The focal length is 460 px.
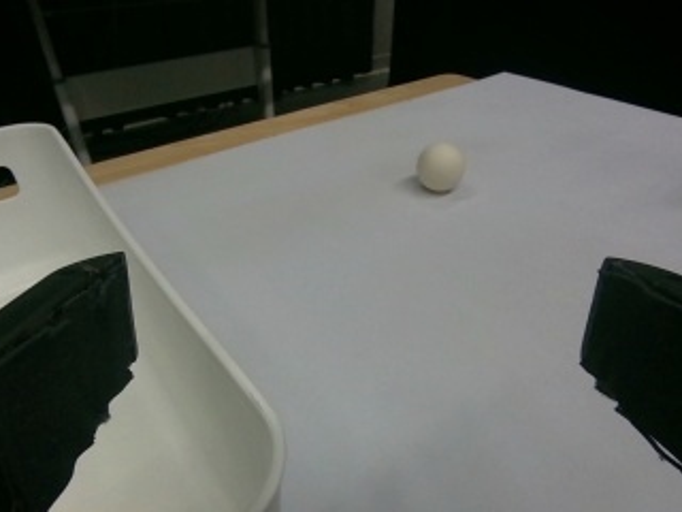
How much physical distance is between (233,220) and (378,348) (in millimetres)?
164

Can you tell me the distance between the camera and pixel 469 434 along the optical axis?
0.22m

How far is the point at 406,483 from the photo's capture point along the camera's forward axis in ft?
0.64

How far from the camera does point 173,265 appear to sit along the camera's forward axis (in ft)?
1.01

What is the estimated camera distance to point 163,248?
0.32 metres

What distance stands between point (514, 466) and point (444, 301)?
10.7 centimetres

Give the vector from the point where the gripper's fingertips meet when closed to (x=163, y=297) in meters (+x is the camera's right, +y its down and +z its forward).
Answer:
(-0.064, 0.007, 0.042)

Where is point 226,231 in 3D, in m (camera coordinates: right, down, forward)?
(-0.086, -0.018, 0.345)

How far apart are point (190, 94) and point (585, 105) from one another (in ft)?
5.35

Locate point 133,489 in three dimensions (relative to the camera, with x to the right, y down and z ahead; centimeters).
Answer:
(-8.7, 9.8, 18.8)

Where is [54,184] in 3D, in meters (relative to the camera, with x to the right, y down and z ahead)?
(-0.178, -0.044, 0.276)

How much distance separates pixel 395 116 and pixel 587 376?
0.39m

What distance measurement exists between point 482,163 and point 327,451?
0.33 m

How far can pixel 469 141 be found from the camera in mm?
492

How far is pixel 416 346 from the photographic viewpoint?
0.849 ft

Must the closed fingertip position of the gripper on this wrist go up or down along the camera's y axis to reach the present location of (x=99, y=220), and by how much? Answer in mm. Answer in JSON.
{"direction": "up", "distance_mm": 24}

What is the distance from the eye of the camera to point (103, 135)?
6.788 ft

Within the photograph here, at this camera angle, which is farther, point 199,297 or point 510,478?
point 199,297

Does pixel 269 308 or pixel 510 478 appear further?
pixel 269 308

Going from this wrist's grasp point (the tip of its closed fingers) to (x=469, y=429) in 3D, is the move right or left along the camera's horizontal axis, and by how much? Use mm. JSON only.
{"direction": "right", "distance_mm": 56}

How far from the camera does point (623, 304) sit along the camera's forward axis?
79 mm

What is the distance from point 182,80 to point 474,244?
1.78m

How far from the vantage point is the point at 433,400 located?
231 mm

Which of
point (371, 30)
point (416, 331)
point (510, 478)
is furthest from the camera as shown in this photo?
point (371, 30)

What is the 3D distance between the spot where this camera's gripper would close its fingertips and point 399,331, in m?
0.16

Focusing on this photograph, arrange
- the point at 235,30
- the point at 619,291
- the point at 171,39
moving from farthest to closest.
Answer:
the point at 235,30 > the point at 171,39 > the point at 619,291

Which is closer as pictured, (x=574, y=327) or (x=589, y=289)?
(x=574, y=327)
